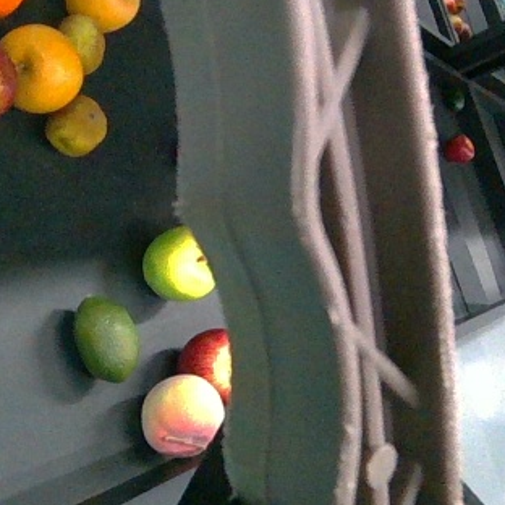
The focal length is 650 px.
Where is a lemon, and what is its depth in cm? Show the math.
Pixel: (75, 130)
Edge pixels: (54, 145), (103, 110)
Span in the image = sqrt((103 - 54)^2 + (145 - 110)^2) = 60 px
Real span: about 6.0 cm
Distance from the camera = focal length * real span / span in the image = 650 * 6.0 / 60 = 65.0 cm
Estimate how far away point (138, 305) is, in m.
0.654
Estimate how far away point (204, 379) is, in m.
0.631
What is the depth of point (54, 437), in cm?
53.7
